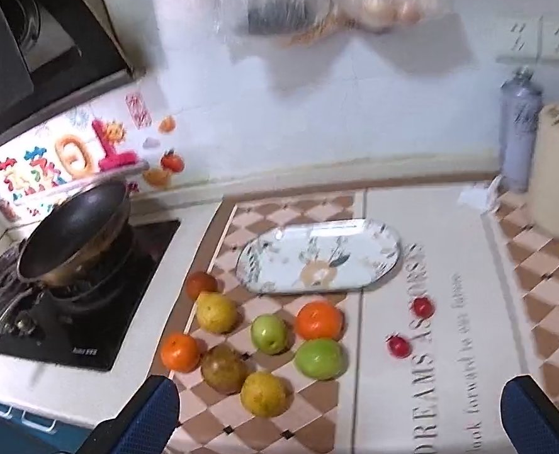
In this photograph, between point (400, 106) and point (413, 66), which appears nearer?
point (413, 66)

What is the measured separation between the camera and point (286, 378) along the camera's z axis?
501mm

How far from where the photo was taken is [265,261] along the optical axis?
685 millimetres

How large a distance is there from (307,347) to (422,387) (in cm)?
15.7

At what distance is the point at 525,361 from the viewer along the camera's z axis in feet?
1.331

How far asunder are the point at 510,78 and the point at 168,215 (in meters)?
0.808

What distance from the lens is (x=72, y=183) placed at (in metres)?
0.969

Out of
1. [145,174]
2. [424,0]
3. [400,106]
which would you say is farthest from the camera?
[145,174]

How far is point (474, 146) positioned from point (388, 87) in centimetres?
22.0

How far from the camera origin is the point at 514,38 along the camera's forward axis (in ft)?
1.787

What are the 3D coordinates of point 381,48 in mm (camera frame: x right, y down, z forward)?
(171, -326, 628)

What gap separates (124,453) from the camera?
8.0 centimetres

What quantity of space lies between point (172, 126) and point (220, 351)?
1.719 ft

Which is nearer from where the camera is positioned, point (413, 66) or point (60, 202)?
point (413, 66)

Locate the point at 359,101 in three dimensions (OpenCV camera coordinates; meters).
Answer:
(0.147, -0.243, 0.707)

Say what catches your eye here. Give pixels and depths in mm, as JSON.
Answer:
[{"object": "fruits", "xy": [262, 344], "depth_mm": 518}, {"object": "empty plate", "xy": [320, 257], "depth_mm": 656}]

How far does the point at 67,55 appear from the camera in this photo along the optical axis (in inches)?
24.71

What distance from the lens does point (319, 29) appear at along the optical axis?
0.587m
